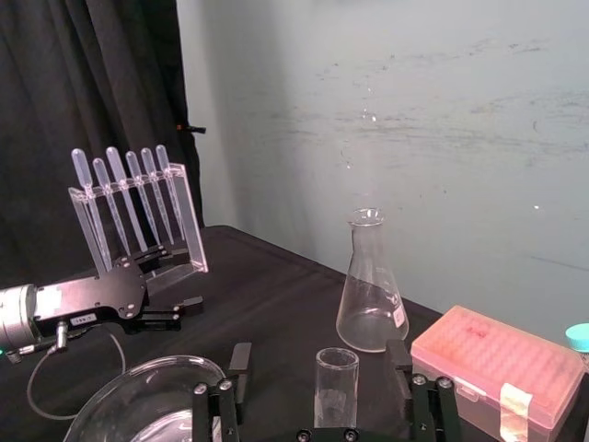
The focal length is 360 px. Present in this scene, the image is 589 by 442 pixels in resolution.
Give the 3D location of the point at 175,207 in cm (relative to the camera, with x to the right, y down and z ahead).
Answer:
(-21.1, -3.3, 62.1)

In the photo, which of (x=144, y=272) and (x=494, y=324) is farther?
(x=144, y=272)

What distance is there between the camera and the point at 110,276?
14.65 inches

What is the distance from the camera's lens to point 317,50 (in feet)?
2.728

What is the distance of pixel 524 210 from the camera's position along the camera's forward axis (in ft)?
1.954

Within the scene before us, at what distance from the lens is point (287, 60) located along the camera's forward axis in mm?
918

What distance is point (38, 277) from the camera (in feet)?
3.493

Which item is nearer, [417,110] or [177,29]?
[417,110]

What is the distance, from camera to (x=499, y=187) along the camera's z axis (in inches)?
24.21

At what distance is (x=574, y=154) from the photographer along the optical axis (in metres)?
0.519

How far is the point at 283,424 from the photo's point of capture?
337 mm

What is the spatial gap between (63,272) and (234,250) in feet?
2.346

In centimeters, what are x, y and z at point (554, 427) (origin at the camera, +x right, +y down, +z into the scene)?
(18.3, 14.4, 25.7)

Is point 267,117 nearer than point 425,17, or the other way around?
point 425,17

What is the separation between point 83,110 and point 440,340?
970 millimetres

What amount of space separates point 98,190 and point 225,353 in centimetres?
29.0

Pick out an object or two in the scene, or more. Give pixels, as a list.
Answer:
- tube (338,397)

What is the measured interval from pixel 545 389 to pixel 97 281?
0.410 meters
